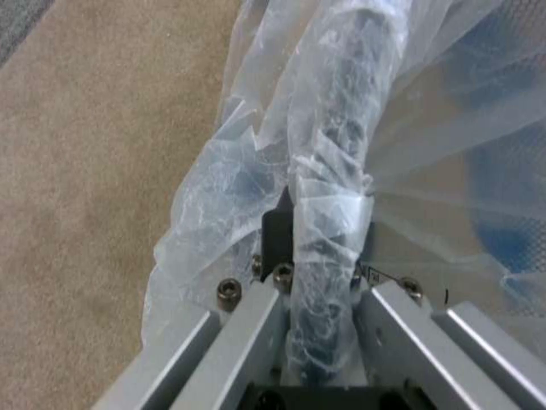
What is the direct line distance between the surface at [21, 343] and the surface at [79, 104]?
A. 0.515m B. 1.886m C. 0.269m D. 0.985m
C.
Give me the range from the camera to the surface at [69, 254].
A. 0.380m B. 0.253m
A.
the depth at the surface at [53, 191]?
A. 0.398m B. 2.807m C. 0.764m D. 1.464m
A.
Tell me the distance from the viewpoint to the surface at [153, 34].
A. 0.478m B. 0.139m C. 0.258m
A.
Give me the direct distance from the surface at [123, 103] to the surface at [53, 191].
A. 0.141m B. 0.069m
A.
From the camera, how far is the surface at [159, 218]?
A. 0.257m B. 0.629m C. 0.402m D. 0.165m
C.
